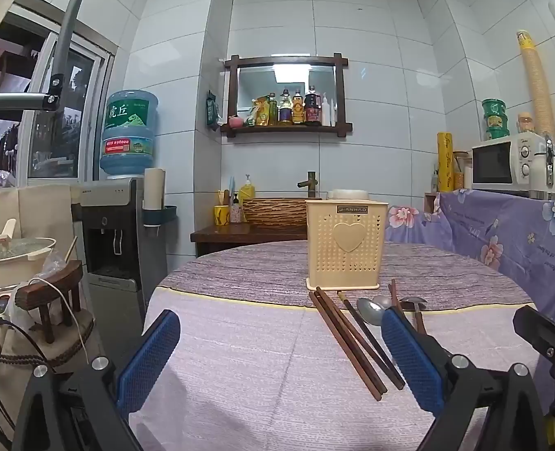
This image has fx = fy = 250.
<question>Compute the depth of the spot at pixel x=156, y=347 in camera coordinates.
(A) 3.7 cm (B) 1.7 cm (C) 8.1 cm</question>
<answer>(C)</answer>
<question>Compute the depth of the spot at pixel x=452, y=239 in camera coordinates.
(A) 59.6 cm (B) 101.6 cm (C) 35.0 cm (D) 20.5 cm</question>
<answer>(B)</answer>
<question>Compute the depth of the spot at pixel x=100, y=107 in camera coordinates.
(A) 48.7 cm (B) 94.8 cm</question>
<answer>(B)</answer>
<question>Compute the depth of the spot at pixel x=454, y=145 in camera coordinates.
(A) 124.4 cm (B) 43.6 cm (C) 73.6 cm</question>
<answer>(A)</answer>
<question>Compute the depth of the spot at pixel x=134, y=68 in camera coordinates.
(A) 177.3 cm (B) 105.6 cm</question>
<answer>(B)</answer>
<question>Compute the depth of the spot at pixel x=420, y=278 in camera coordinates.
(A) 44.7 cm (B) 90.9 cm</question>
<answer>(A)</answer>
